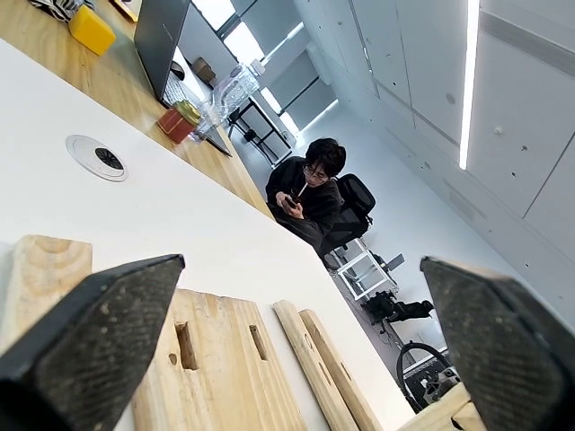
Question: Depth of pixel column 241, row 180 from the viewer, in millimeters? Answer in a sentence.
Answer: In camera coordinates, pixel column 241, row 180 has a depth of 764 millimeters.

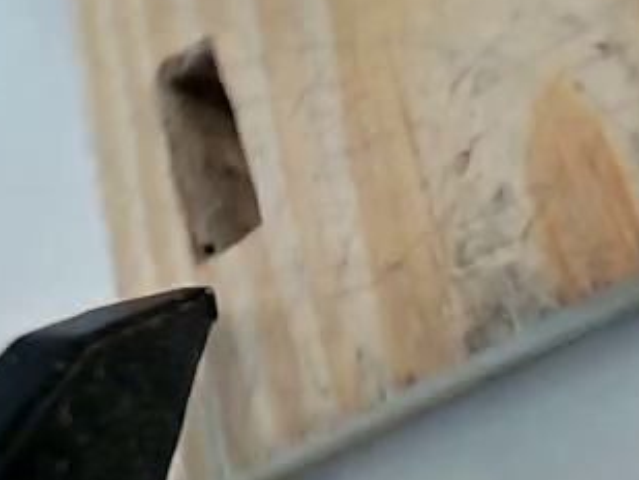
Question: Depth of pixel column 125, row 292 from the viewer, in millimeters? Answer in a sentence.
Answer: In camera coordinates, pixel column 125, row 292 has a depth of 127 millimeters.

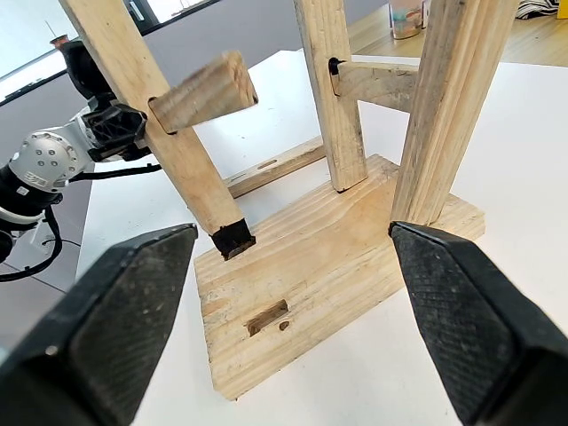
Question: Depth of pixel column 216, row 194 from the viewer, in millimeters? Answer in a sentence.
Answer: In camera coordinates, pixel column 216, row 194 has a depth of 247 millimeters.

